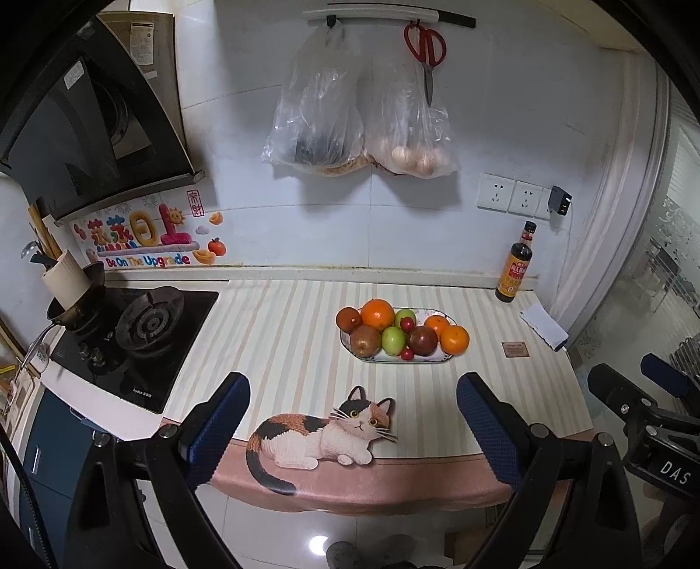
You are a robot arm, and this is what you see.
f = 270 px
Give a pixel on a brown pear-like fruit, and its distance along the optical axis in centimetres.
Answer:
(365, 340), 52.9 centimeters
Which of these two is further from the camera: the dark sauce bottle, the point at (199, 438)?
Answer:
The dark sauce bottle
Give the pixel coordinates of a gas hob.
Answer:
(145, 333)
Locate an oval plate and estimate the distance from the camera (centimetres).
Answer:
(438, 313), 63.4 centimeters
